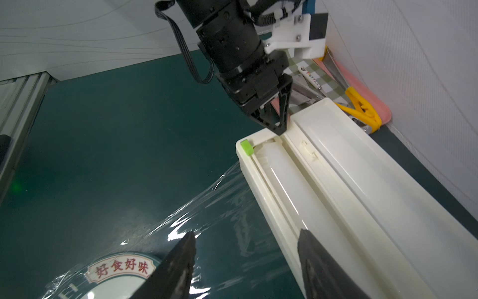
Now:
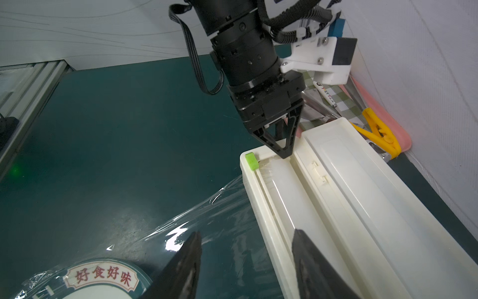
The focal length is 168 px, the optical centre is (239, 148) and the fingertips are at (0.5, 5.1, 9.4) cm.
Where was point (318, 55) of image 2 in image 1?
[296, 33]
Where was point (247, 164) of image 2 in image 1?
[242, 151]
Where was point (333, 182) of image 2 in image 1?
[323, 158]
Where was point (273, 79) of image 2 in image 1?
[260, 61]
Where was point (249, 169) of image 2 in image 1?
[245, 155]
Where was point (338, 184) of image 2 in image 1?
[325, 158]
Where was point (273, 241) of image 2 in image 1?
[274, 214]
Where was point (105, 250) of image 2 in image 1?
[120, 245]
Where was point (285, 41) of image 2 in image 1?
[265, 23]
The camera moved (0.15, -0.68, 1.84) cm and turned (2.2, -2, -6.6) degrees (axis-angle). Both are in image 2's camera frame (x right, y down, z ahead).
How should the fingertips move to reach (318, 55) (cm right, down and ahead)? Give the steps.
Same point in image 1: (296, 33)
Lens distortion: small
With the camera's turn undone = (296, 33) rotated by (-2.2, 2, 6.6) degrees = (314, 48)
Parallax in y = 48 - 55 = -7 px, too small to triangulate
Depth by eye ≈ 17.0 cm
Right of the camera ≈ 8.1 cm
Down from the camera ≈ -8.8 cm
From the fingertips = (right, down, depth) - fingertips = (8.1, -8.8, 17.0) - (0.5, 5.1, 9.4) = (7.6, -13.9, 7.6) cm
Between the fingers? no
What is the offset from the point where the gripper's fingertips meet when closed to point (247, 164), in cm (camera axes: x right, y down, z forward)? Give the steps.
Same point in image 1: (242, 151)
Lens distortion: small
With the camera's turn undone = (242, 151) rotated by (-2.2, 2, 6.6) degrees = (247, 158)
Parallax in y = 158 - 164 = -6 px, too small to triangulate
Depth by eye ≈ 23.4 cm
Right of the camera = (x - centre x) × depth / focal length = (247 - 239) × 23.4 / 168 = 1.1 cm
Down from the camera = (y - centre y) × depth / focal length = (164 - 148) × 23.4 / 168 = 2.2 cm
From the fingertips = (right, down, depth) - fingertips = (1.1, 2.2, 23.4) - (0.5, 5.1, 9.4) = (0.6, -2.9, 14.0) cm
Between the fingers? no
